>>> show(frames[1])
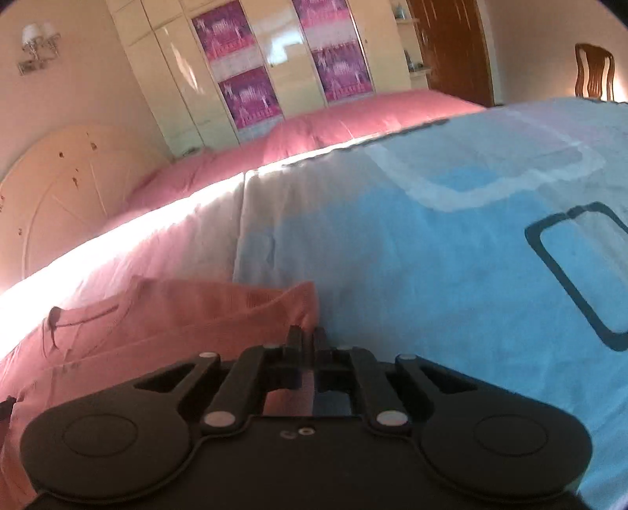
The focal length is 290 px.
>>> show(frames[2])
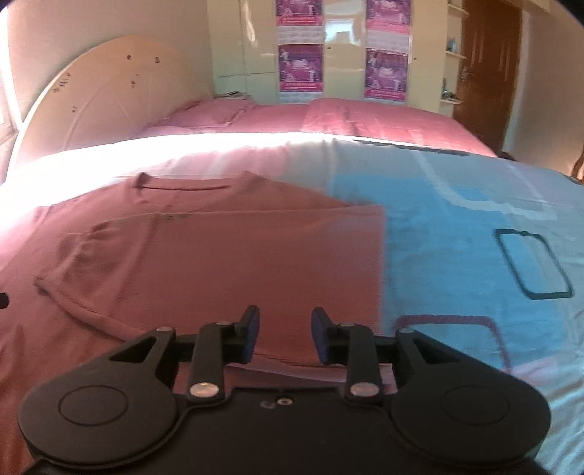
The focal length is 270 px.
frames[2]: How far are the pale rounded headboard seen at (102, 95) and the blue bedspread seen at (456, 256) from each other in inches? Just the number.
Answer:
55.0
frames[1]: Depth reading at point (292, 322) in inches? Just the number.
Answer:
5.7
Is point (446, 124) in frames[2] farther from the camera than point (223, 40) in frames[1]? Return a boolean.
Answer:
False
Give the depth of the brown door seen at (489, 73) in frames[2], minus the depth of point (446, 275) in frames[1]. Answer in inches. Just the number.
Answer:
64.5
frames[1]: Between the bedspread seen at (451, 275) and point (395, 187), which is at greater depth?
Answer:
point (395, 187)
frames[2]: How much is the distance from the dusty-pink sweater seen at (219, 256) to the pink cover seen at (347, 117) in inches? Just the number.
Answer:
49.1
